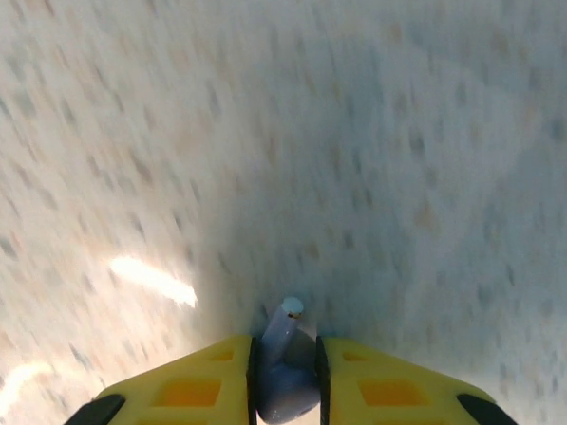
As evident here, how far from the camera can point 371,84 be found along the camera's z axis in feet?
0.245

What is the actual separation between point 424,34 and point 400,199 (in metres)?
0.033

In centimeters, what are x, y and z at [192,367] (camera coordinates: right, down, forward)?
(-1.8, 3.0, 7.2)

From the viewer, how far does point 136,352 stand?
0.314 ft

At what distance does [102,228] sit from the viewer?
0.086 meters

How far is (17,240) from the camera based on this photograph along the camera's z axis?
0.088m

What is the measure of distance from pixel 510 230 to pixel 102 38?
0.095 meters

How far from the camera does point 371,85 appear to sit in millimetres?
75

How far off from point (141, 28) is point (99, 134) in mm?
24

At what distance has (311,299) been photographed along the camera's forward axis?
89mm

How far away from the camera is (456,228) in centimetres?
8.2

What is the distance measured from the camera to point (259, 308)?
9.0cm

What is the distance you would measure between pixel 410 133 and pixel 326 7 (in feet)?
0.098

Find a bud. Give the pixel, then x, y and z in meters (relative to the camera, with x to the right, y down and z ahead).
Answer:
(280,392), at (-0.001, 0.041, 0.084)

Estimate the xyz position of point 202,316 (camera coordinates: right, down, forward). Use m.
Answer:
(-0.020, 0.026, 0.092)
